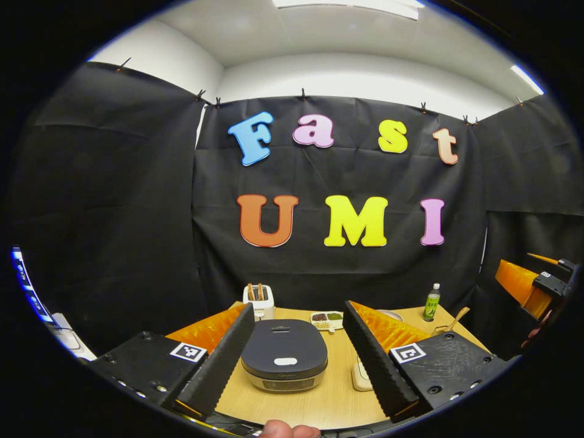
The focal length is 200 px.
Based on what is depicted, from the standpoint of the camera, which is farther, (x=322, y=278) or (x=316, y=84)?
(x=316, y=84)

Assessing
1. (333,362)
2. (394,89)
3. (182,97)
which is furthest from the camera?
(394,89)

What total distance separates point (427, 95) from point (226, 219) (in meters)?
1.680

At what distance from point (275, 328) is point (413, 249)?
797 millimetres

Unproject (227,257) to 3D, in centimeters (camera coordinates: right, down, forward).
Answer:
(-33.9, 22.1, 95.3)

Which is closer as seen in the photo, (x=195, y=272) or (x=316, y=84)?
(x=195, y=272)

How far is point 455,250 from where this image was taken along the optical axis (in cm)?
75.3

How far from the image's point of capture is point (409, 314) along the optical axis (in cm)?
66.5

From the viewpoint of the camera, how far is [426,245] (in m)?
0.826

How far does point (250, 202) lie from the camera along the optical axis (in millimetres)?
957

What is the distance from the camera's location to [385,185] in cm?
88.5

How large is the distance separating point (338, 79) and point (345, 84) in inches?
3.35

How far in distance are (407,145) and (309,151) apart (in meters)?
0.550

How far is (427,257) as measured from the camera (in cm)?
82.5

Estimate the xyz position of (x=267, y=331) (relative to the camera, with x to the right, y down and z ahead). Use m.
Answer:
(-0.066, 0.316, 0.407)

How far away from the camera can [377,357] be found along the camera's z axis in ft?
0.208

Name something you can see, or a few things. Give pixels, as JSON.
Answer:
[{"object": "rounded dark rice cooker", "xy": [284, 355]}, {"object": "pale wooden table", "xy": [337, 395]}]

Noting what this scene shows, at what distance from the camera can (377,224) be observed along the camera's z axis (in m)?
0.892
